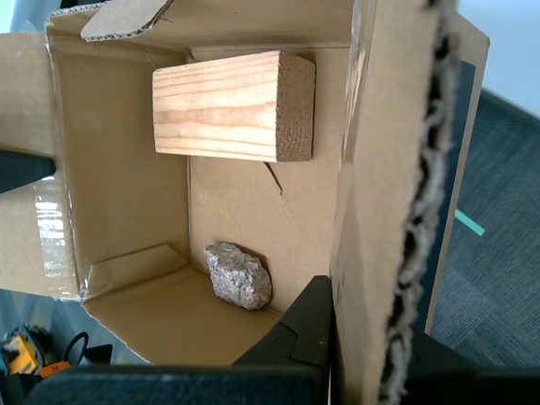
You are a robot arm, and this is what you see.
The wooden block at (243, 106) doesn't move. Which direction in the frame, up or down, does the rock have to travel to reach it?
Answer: up
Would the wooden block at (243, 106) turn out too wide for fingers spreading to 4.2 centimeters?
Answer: Yes.
